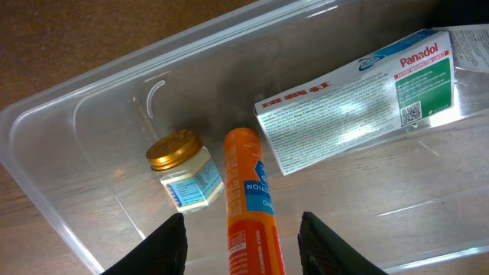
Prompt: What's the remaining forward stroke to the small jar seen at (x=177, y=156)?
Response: 6.9 cm

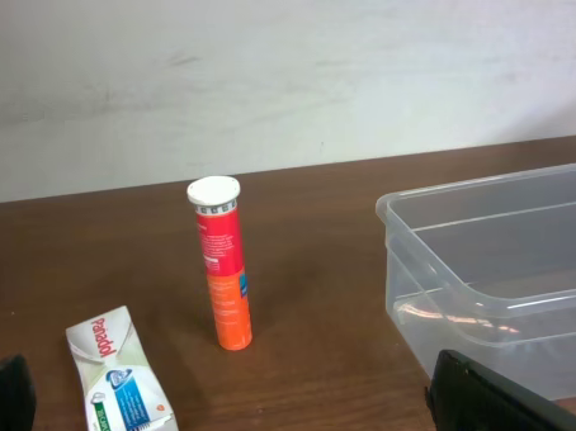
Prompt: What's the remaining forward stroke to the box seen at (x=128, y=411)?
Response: 10.4 cm

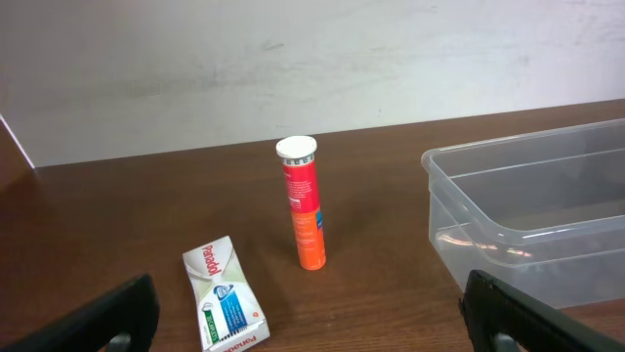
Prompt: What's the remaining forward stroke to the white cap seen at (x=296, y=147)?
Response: 18.0 cm

